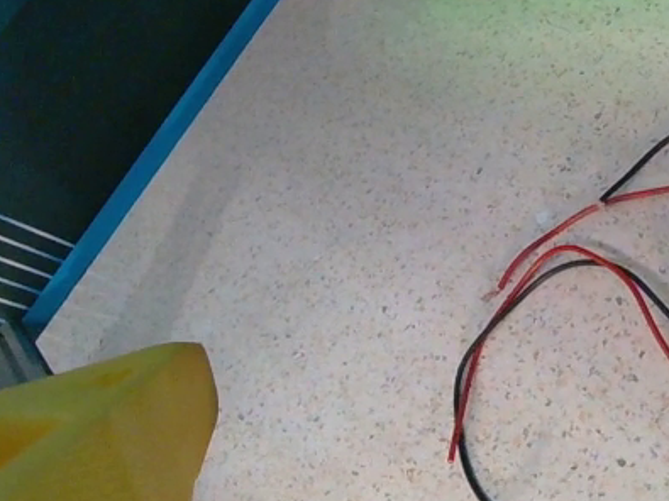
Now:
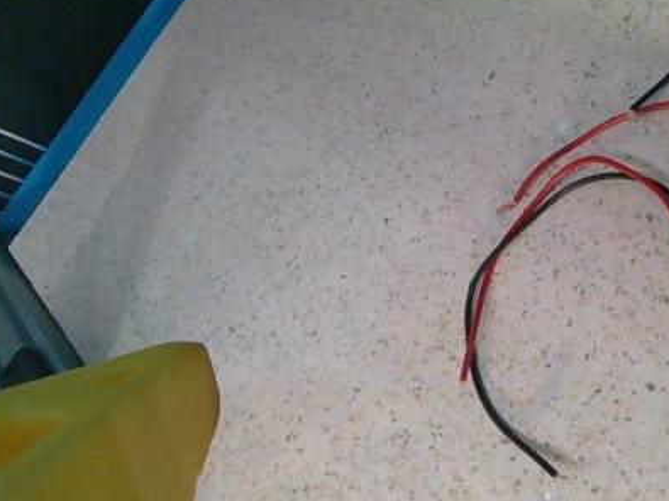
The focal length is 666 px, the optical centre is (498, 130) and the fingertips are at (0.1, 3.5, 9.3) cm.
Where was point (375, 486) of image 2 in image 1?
out of view
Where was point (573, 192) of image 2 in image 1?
[551, 278]
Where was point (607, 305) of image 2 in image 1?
[581, 385]
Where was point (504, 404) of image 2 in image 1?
[489, 483]
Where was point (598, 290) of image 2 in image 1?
[574, 370]
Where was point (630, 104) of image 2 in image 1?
[601, 195]
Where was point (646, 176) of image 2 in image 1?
[614, 263]
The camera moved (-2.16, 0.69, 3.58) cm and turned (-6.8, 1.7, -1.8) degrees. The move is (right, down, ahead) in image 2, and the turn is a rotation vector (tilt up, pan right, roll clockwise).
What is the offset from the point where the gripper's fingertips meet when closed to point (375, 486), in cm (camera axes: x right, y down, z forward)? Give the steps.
Match in image 1: out of view, so can't triangulate
Depth ~ 31.2 cm
Right of the camera ~ -5.9 cm
Down from the camera ~ 16.9 cm
From the fingertips = (right, down, depth) - fingertips = (-5.9, 16.9, 31.2) - (0.1, 3.5, 9.3) = (-6.0, 13.4, 21.9) cm
Between the fingers? no
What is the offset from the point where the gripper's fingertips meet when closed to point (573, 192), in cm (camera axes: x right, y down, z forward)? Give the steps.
Match in image 1: (551, 278)
Lens distortion: small
With the camera's turn undone = (551, 278) rotated by (6.8, -1.7, 1.8) degrees = (527, 198)
Shift in x = 527 - 573 = -46 px
Pixels from centre = 527 - 498 = 29 px
Depth = (focal length * move right - pixels from centre * move ahead) / shift = (666 * (-2.16) - 29 * 3.58) / (-46) = (-1438.56 - 103.82) / (-46) = -1542.38 / (-46) = 33.5 cm
Right of the camera = (x - centre x) * depth / focal length = (573 - 498) * 33.5 / 666 = 3.8 cm
Down from the camera = (y - centre y) * depth / focal length = (192 - 130) * 33.5 / 666 = 3.1 cm
From the fingertips = (right, down, depth) - fingertips = (3.8, 3.1, 33.5) - (0.1, 3.5, 9.3) = (3.7, -0.4, 24.2) cm
Between the fingers? no
